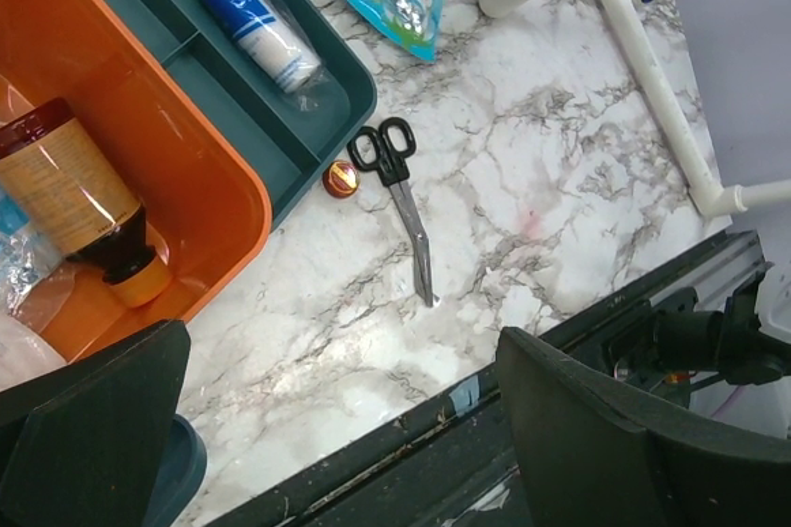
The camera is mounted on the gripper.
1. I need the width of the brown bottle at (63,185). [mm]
Approx. 42 millimetres.
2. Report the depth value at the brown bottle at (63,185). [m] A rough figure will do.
Approx. 0.23 metres.
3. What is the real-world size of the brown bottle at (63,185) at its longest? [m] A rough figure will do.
Approx. 0.10 metres.
